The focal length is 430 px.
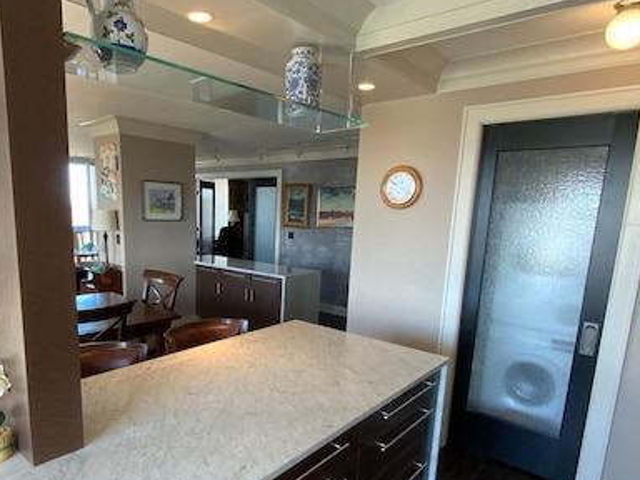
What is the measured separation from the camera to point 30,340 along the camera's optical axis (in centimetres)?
94

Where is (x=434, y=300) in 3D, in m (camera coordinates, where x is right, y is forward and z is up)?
(0.67, 2.78, -0.39)

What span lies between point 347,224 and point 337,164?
89 cm

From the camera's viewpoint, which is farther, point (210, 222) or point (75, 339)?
point (210, 222)

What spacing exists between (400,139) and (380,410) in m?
1.81

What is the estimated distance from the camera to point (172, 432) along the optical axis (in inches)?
47.7

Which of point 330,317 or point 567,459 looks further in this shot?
point 330,317

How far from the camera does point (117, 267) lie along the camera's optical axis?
4.60 metres

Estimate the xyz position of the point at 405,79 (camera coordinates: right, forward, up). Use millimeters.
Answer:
(420, 2499, 831)

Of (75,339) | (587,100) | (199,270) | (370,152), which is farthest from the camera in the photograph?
(199,270)

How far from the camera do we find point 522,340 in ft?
8.75

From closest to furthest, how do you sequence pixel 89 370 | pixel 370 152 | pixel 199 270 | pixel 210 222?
pixel 89 370 → pixel 370 152 → pixel 199 270 → pixel 210 222

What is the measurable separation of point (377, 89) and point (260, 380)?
1.81 m

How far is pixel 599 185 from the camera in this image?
247 centimetres

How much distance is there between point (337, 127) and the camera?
2085 millimetres

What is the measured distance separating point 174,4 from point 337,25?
67 cm

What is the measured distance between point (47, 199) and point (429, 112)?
7.62 feet

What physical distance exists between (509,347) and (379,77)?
5.61 ft

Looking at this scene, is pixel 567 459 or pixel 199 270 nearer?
pixel 567 459

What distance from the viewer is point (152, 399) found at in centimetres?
141

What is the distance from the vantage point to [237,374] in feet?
5.60

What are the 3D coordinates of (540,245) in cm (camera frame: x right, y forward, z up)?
(118, 261, -6)

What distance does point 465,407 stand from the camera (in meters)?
2.83
